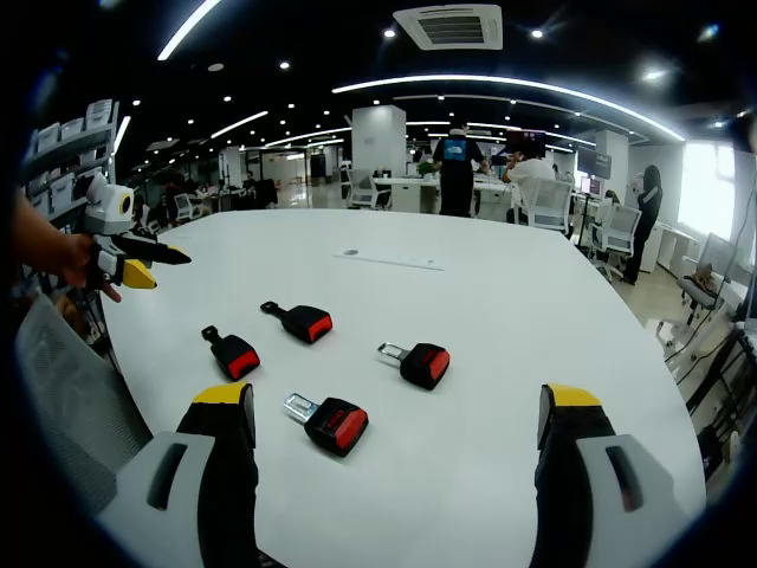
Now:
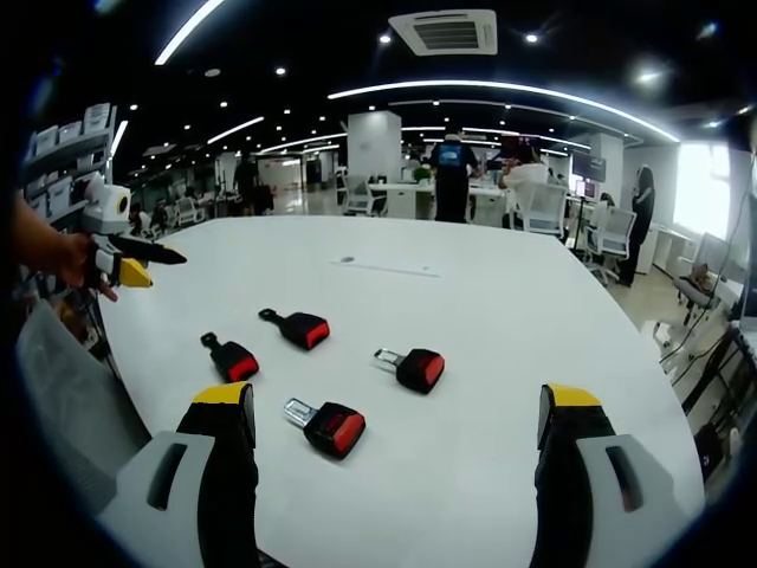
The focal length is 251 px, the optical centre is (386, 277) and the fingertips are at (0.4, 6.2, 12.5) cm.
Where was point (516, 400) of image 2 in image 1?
[521, 396]
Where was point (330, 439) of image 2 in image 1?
[332, 436]
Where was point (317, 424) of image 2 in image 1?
[318, 420]
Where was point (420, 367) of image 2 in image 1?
[425, 362]
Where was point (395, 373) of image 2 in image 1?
[399, 368]
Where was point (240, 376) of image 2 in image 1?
[241, 371]
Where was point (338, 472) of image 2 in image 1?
[340, 469]
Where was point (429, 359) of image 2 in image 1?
[434, 354]
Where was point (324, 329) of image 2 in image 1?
[327, 322]
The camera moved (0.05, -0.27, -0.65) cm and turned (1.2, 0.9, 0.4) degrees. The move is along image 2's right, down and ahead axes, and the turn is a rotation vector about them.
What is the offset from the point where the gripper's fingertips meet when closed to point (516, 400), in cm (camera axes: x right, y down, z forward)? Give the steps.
In image 1: (521, 396)
Lens distortion: too large to triangulate
Estimated depth: about 24.6 cm
Right of the camera: about 15.7 cm
Down from the camera: about 14.8 cm
From the fingertips = (right, down, depth) - fingertips = (15.7, 14.8, 24.6) - (0.4, 6.2, 12.5) = (15.3, 8.6, 12.1) cm
Between the fingers? no
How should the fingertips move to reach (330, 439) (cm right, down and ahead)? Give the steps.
In image 1: (332, 436)
Lens distortion: too large to triangulate
Estimated depth: about 19.0 cm
Right of the camera: about -5.1 cm
Down from the camera: about 14.8 cm
From the fingertips = (right, down, depth) - fingertips = (-5.1, 14.8, 19.0) - (0.4, 6.2, 12.5) = (-5.5, 8.6, 6.5) cm
Between the fingers? no
